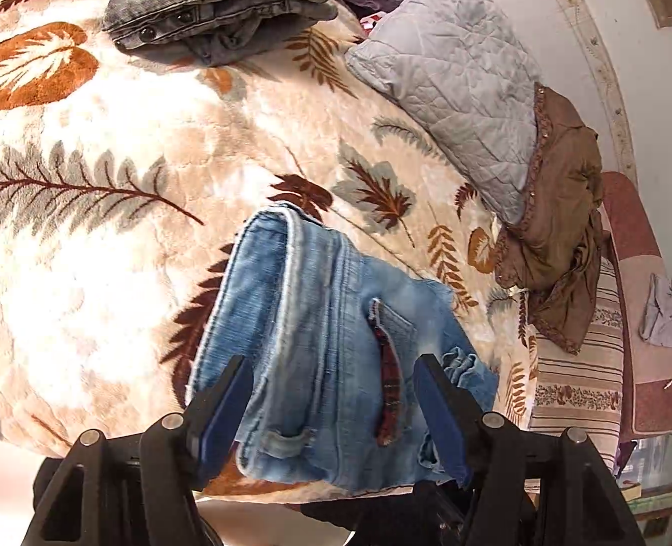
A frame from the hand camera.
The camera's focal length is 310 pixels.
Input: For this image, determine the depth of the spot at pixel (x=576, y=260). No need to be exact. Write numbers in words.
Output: Fifty-eight centimetres.
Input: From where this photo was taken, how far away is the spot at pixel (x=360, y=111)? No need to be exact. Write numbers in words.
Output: Thirty-nine centimetres.
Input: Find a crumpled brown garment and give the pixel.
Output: (x=558, y=212)
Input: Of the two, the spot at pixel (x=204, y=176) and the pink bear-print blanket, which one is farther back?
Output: Not in view.
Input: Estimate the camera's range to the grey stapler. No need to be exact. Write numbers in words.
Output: Grey stapler not visible.
